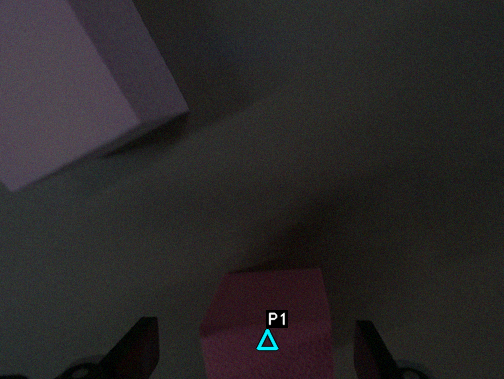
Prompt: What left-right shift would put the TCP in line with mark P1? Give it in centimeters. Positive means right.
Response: +0.6

